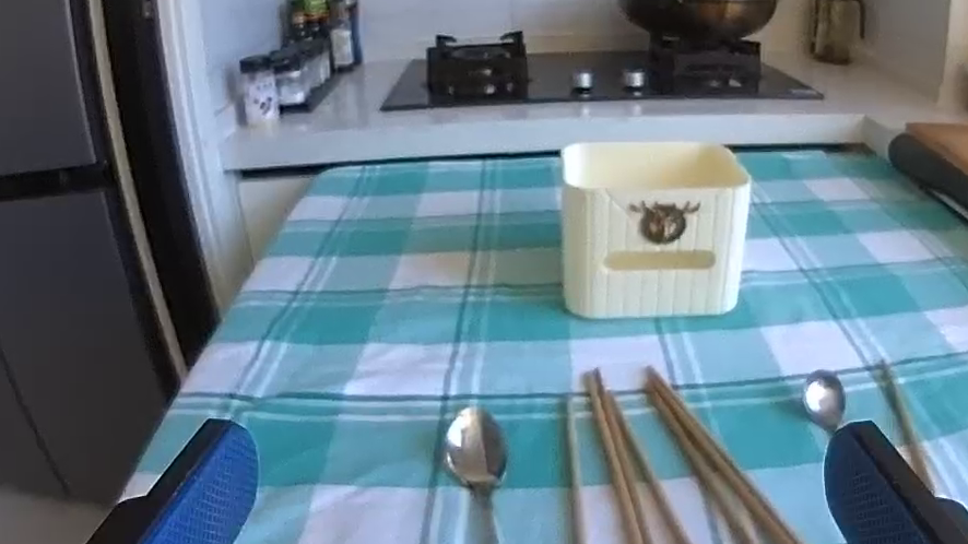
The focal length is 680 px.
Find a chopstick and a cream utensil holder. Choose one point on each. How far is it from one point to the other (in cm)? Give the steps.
Chopstick: pixel (577, 520), depth ≈ 39.0 cm
Cream utensil holder: pixel (656, 219), depth ≈ 56.1 cm
Gap across the image ≈ 20.3 cm
Depth gap = 56.1 − 39.0 = 17.1 cm
Total distance = √(gap across the image² + depth gap²) = √(20.3² + 17.1²) = 26.5 cm
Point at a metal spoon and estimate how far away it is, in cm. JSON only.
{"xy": [474, 450], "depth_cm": 43.2}
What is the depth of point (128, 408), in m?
1.087
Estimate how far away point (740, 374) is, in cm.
51.9
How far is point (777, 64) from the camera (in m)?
1.353
